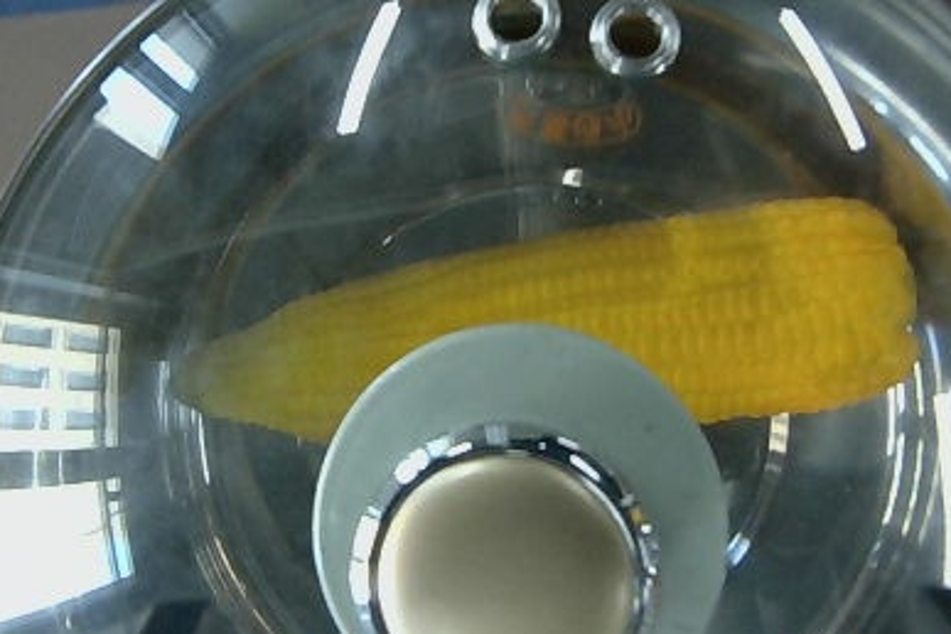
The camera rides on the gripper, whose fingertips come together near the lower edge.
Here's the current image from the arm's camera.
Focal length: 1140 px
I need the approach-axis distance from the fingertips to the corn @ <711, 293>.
10.0 cm
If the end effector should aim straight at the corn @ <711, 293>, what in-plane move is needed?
Right: 4.2 cm, then up: 2.8 cm
